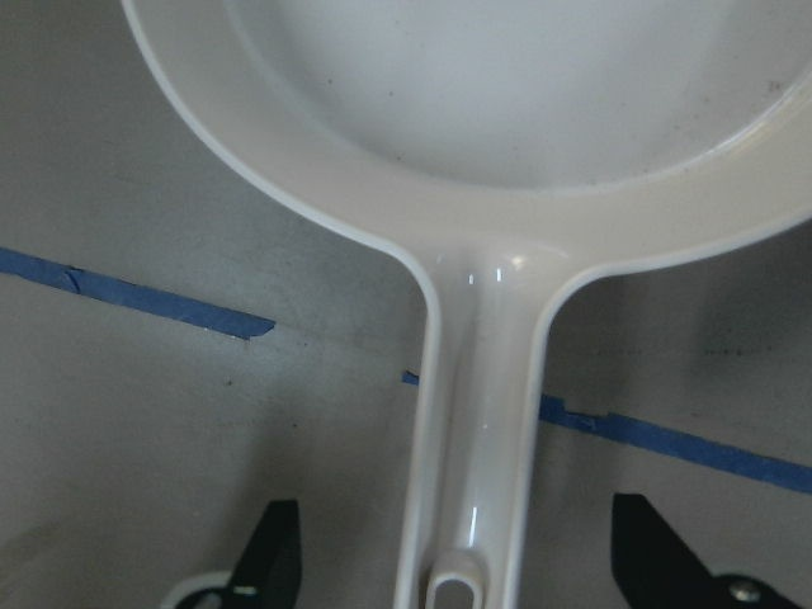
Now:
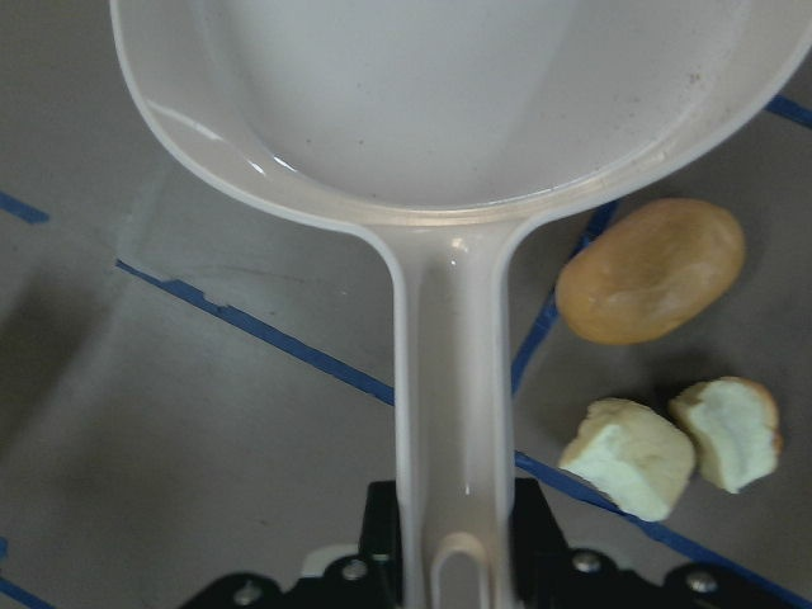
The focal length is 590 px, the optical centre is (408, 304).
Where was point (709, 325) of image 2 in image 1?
out of view
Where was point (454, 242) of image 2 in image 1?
moved
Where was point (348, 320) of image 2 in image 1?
out of view
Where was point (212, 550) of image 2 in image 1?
out of view
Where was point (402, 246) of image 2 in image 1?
moved
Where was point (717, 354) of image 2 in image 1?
out of view
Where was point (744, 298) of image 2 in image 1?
out of view
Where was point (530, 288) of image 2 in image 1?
out of view
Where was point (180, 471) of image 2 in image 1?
out of view
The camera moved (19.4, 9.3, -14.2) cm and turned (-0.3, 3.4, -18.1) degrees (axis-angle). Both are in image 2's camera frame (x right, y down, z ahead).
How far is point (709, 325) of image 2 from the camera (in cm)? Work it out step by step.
Match in image 1: out of view, so can't triangulate
Estimated depth ≈ 33.6 cm
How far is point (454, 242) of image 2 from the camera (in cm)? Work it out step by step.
Match in image 1: it moved, so can't triangulate
Estimated depth ≈ 16.3 cm
